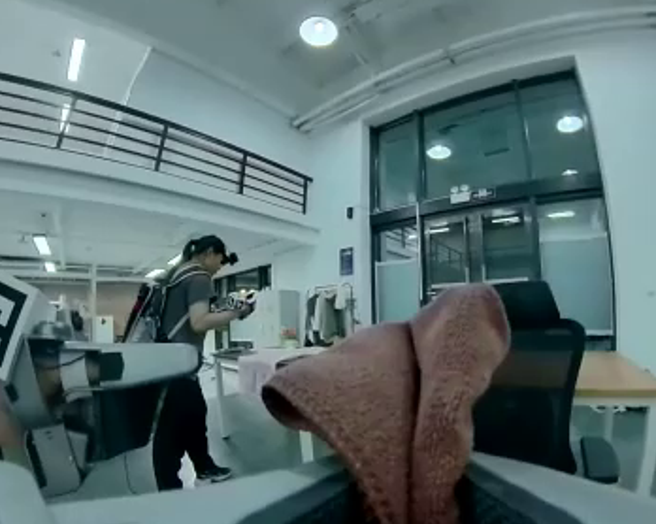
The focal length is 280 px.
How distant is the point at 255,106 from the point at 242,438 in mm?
4554

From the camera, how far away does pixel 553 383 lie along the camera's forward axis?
0.662 metres

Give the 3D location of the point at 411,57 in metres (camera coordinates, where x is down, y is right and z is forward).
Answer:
(-3.110, 1.038, 3.819)

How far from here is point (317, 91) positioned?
5.030m

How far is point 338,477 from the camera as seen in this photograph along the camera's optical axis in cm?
7.1

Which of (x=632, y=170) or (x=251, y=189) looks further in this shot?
(x=251, y=189)

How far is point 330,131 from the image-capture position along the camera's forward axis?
507.4cm

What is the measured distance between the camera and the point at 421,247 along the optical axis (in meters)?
3.970

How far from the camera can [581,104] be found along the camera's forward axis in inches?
104.33

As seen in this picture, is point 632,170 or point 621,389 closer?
point 621,389

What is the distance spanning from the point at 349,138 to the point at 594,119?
3.609m

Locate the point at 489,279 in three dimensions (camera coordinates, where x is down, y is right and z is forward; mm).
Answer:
(184, 2018, 3227)

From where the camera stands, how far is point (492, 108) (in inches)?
139.75

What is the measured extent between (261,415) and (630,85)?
6052mm

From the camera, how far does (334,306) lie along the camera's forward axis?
14.246ft

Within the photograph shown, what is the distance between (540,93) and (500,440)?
4.489m

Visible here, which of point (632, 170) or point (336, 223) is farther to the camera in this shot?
point (336, 223)

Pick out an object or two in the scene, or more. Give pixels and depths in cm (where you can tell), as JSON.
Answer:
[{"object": "chair", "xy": [540, 372], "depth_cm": 70.7}, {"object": "person", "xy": [191, 302]}]
